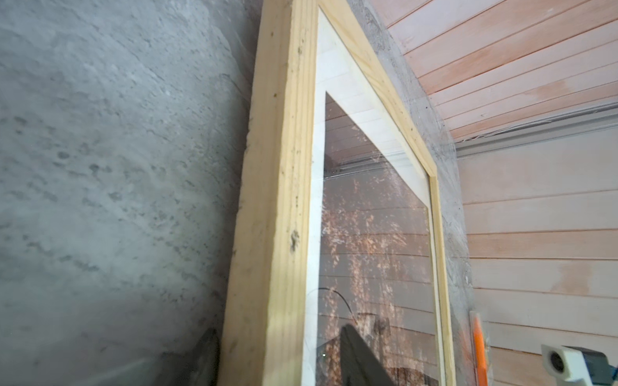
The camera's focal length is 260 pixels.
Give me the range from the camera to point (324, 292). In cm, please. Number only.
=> 14.4
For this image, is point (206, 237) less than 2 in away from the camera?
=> No
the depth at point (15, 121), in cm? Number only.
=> 6.3
